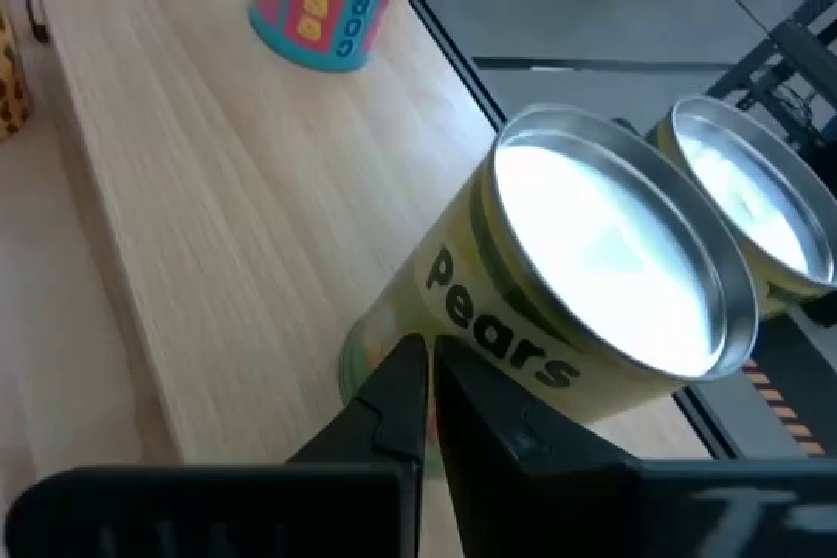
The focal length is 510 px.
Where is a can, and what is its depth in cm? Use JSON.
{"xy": [772, 199], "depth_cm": 14.6}
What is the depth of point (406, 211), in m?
0.219
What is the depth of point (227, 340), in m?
0.161
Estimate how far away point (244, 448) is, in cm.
14.6
